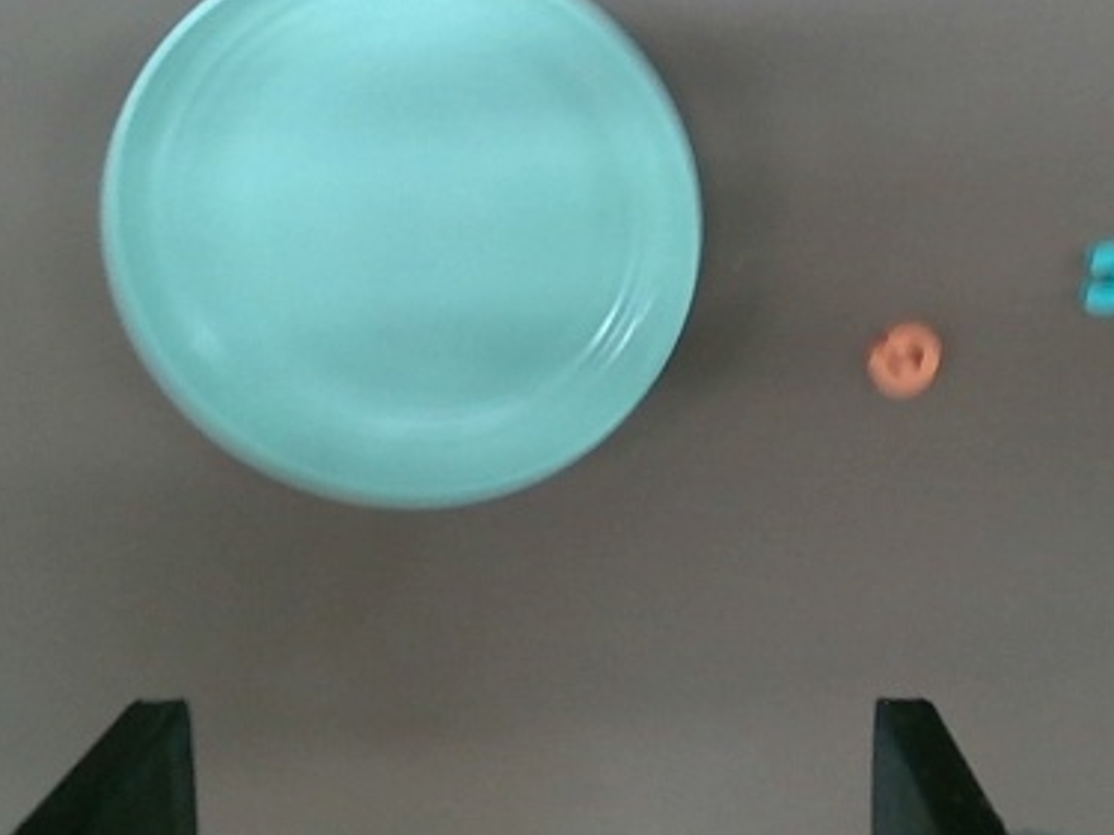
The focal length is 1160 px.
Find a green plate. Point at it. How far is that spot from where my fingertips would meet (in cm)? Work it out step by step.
Where the fingertips would meet: at (537, 724), depth ~ 16.4 cm
Green plate: at (405, 185), depth ~ 39.8 cm
Forward = object depth - fingertip depth = 39.8 - 16.4 = 23.4 cm
Right of the fingertips ~ -6.0 cm
Down from the fingertips ~ -9.8 cm
Straight-line distance = sqrt(forward**2 + right**2 + down**2) = sqrt(23.4**2 + (-6.0)**2 + (-9.8)**2) = 26.1 cm
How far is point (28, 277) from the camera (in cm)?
40.6
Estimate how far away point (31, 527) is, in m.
0.438
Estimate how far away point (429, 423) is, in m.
0.422
